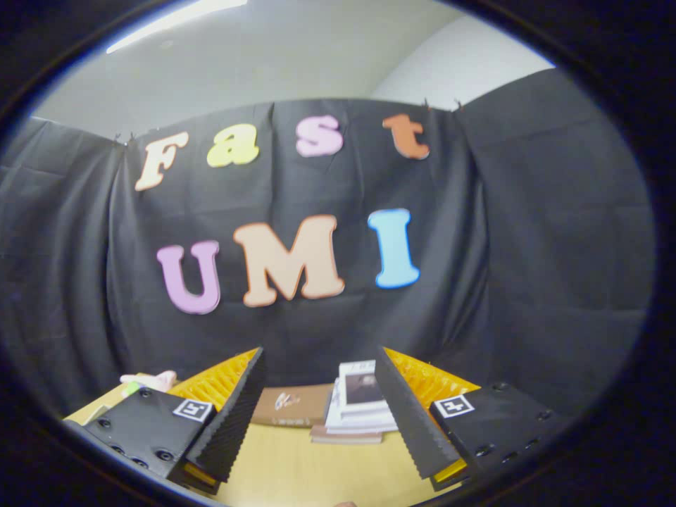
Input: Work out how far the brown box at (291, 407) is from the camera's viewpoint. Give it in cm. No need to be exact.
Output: 44
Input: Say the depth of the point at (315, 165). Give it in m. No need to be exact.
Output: 0.87
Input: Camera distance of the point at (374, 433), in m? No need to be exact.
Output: 0.34
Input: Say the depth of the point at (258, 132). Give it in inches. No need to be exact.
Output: 34
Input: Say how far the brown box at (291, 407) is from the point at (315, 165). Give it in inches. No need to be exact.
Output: 37
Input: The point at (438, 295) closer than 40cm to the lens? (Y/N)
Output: N.
